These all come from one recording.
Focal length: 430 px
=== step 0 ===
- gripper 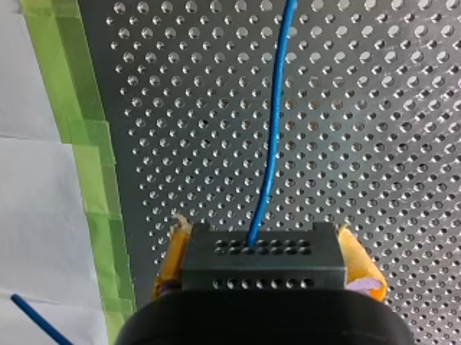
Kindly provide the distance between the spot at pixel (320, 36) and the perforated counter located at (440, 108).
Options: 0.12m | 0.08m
0.12m

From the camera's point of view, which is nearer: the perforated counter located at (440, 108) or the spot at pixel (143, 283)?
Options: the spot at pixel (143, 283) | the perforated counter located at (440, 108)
the perforated counter located at (440, 108)

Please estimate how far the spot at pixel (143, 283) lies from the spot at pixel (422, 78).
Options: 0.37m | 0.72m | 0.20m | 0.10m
0.37m

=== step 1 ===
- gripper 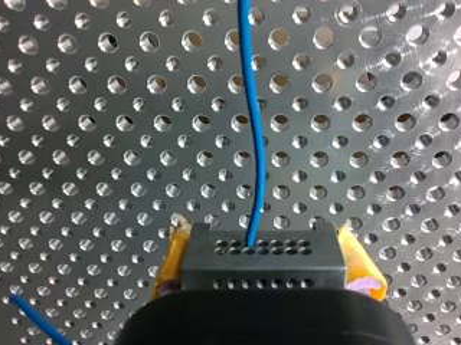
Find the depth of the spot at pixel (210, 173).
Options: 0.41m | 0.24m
0.24m

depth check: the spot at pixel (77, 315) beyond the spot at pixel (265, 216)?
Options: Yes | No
Yes

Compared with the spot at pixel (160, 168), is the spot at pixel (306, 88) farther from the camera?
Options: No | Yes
No

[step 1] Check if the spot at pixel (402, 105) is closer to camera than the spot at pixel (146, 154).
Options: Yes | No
Yes

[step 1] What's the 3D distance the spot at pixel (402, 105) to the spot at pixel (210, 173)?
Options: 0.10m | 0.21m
0.10m

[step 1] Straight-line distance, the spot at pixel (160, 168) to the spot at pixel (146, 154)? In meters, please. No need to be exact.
0.01m.

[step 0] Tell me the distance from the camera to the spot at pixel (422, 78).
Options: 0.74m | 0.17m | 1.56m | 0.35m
0.35m

